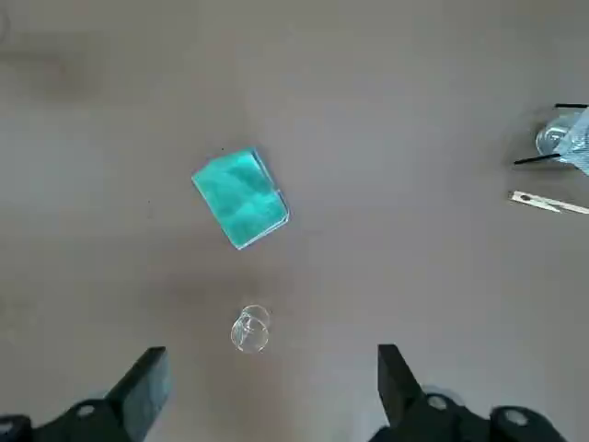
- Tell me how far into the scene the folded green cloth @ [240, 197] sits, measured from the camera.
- 59.5 centimetres
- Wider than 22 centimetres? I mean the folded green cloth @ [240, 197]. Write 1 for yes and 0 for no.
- 0
